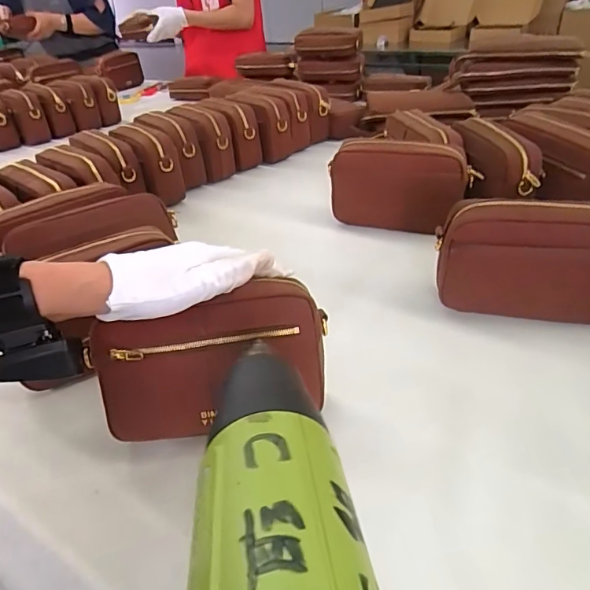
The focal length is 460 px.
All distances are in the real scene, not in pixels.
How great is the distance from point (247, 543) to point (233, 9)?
1.702 meters

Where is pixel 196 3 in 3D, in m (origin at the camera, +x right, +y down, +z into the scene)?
(-0.332, -0.979, 1.545)

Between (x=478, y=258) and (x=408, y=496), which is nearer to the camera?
(x=408, y=496)

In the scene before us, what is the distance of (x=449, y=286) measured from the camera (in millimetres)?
517

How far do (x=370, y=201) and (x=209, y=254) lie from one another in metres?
0.387

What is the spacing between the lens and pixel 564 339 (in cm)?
48.3

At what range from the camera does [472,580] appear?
321 mm

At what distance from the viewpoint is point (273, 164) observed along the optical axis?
978 millimetres

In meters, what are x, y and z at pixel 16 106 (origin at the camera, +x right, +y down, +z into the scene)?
(-0.699, -0.474, 1.157)

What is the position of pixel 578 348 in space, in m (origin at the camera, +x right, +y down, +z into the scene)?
(0.290, 0.054, 0.470)

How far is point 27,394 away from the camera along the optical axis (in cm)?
48.0

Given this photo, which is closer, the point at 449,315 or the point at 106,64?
the point at 449,315

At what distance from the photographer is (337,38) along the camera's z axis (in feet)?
4.063

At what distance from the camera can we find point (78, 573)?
34.1 centimetres

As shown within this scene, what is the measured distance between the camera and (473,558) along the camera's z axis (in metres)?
0.332

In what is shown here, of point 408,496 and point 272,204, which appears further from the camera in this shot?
point 272,204

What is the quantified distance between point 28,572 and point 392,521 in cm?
27.7

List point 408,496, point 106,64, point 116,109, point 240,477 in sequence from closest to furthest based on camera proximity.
point 240,477 < point 408,496 < point 116,109 < point 106,64

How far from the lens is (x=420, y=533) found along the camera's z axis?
34.8 cm

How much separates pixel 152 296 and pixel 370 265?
0.358 metres

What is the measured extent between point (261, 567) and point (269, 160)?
903 mm

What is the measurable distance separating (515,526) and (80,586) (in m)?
0.323

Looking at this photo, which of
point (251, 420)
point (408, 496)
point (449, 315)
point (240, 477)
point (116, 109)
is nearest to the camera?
point (240, 477)
